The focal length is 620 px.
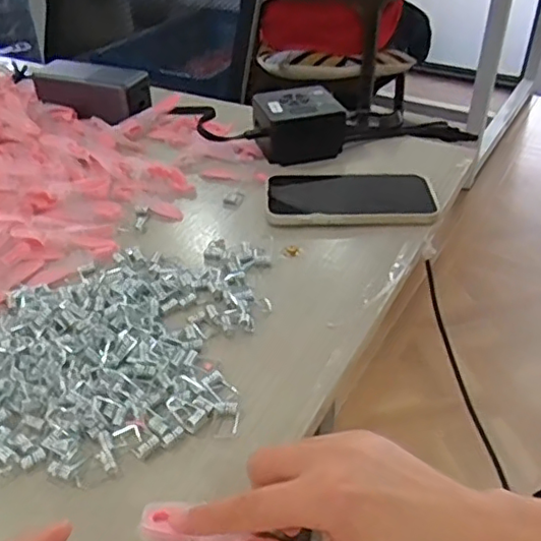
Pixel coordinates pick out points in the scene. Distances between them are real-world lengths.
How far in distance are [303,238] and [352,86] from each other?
1126 mm

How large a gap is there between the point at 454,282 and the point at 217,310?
1.264m

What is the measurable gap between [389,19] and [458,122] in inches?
30.01

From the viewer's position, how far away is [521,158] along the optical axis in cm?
207.0

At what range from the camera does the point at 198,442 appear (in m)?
0.351

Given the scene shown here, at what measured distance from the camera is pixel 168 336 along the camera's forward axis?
0.407 meters

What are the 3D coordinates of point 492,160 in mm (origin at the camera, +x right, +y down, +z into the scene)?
(716, -356, 2042)

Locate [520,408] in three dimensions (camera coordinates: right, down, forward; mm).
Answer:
(554, 307, 1399)

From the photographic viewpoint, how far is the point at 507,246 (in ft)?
5.639

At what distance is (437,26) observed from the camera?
1.899m

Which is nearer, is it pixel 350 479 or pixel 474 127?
pixel 350 479

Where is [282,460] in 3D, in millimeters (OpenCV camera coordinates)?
(5, 89, 291)

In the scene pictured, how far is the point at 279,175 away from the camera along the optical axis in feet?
1.859

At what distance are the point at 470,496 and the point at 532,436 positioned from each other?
46.72 inches

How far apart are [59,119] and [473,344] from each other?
113.1 centimetres

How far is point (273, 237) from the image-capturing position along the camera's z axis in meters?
0.501

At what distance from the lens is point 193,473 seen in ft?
1.110

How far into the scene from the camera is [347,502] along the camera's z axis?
0.267m

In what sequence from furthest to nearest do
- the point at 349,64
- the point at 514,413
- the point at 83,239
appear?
1. the point at 349,64
2. the point at 514,413
3. the point at 83,239

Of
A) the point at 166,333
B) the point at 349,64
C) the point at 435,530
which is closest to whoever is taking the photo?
the point at 435,530

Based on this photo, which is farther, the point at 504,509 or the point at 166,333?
the point at 166,333

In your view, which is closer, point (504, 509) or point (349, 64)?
point (504, 509)

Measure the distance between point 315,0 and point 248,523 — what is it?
4.467 ft
